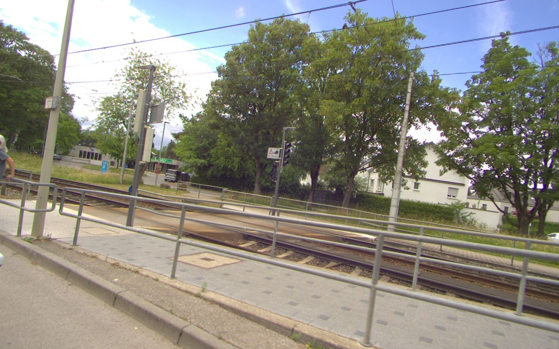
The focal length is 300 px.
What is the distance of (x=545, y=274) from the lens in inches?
345

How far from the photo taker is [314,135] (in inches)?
834

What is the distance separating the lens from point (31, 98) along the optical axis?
40.0 meters

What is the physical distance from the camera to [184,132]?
50.1m

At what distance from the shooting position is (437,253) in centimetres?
1026

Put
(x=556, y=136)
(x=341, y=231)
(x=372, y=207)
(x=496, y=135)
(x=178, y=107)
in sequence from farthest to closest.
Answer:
(x=372, y=207)
(x=178, y=107)
(x=496, y=135)
(x=556, y=136)
(x=341, y=231)

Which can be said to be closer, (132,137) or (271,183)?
(132,137)

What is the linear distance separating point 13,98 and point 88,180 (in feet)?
75.5

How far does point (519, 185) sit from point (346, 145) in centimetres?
1131

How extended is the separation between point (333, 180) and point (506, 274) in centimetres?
2681

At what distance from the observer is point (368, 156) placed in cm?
2505

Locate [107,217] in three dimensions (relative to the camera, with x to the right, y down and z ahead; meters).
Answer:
(-5.11, 1.23, 8.81)

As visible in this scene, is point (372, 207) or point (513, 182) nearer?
point (513, 182)

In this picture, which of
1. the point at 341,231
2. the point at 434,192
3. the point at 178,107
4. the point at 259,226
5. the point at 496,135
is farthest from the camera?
the point at 434,192

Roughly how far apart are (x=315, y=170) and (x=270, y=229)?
1275cm

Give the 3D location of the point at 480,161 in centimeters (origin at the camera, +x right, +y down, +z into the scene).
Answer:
(1451, -91, 2134)

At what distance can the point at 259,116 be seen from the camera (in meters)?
21.4

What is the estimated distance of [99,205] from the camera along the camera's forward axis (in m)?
12.4

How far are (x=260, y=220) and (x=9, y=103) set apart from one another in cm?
3855

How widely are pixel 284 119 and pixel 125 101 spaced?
14769 mm

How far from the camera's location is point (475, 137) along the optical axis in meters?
21.9

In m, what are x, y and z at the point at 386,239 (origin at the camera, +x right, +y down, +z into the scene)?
(4.22, 2.49, 11.64)

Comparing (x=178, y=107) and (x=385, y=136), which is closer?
(x=385, y=136)
